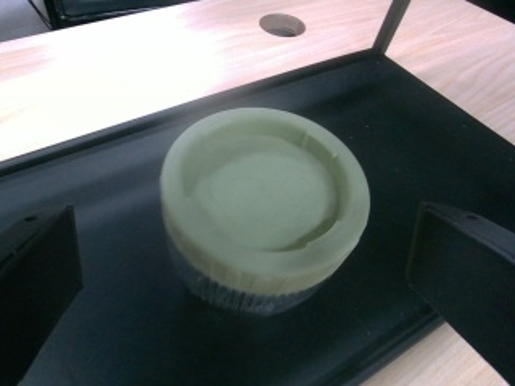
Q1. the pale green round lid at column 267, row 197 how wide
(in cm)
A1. 7.7 centimetres or so.

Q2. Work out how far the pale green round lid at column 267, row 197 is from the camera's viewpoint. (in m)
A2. Somewhere near 0.138 metres.

